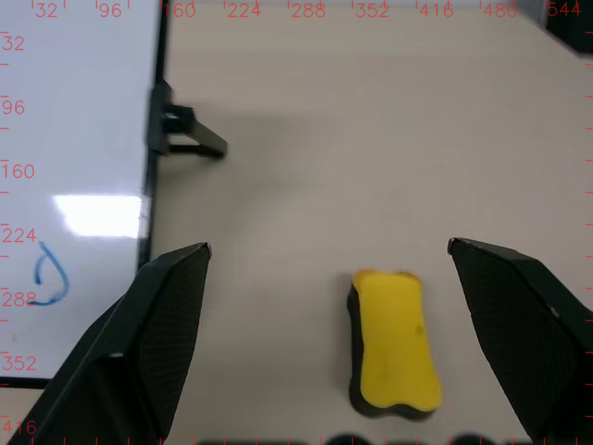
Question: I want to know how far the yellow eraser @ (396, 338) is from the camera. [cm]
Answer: ~20.1 centimeters

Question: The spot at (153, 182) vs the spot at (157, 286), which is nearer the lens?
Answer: the spot at (157, 286)

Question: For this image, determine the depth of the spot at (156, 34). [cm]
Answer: ~19.7 centimeters

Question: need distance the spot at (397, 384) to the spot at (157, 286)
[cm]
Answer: ~15.9 centimeters

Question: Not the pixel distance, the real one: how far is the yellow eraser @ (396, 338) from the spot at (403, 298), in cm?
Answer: ~2.5 centimeters

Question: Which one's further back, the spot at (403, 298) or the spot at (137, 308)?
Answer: the spot at (403, 298)

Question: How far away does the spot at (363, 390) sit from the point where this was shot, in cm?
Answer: ~18.8 centimeters

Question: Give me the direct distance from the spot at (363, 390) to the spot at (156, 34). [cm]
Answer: ~21.9 centimeters

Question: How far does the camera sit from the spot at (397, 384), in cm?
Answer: ~18.8 centimeters

